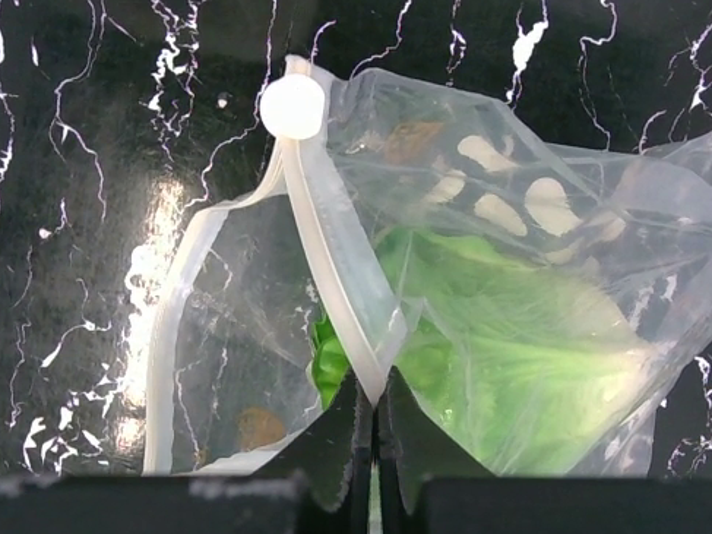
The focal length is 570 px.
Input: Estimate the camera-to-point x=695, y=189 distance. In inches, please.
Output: 12.7 in
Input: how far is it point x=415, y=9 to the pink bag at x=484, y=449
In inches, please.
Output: I can't tell, because I don't see any pink bag.
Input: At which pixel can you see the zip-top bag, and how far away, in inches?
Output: x=639, y=237, 12.8 in
